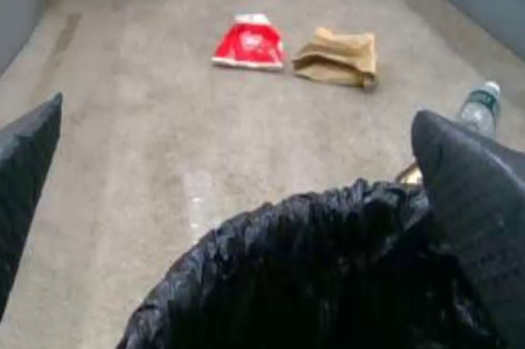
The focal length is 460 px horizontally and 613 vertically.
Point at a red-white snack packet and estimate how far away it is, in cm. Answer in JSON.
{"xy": [253, 43], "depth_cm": 105.5}
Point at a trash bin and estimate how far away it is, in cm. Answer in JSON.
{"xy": [321, 306], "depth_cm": 27.9}
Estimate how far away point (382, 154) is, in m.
0.792
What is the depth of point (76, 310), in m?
0.581
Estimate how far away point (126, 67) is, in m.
1.097
